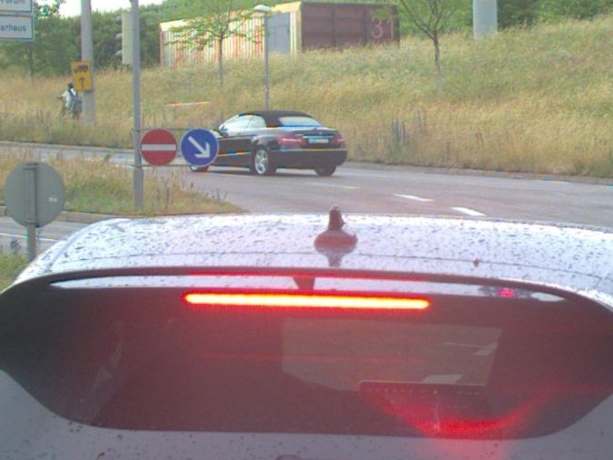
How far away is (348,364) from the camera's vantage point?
497cm

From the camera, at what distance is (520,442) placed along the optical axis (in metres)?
4.84

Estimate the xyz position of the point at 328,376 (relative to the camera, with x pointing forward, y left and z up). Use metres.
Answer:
(4.89, -0.03, -0.23)

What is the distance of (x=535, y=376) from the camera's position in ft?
16.2

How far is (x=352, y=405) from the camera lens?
479 centimetres

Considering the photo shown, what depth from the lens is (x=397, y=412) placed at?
4.86m

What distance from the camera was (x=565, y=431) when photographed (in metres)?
4.83

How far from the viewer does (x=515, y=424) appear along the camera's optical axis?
4.86 meters

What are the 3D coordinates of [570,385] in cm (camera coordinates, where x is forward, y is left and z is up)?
(493, -42, -25)

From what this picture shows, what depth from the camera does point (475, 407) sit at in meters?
4.87

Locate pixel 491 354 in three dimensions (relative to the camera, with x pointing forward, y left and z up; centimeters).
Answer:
(495, -29, -20)

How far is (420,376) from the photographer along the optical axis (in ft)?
16.2

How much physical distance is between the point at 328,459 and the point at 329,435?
68mm
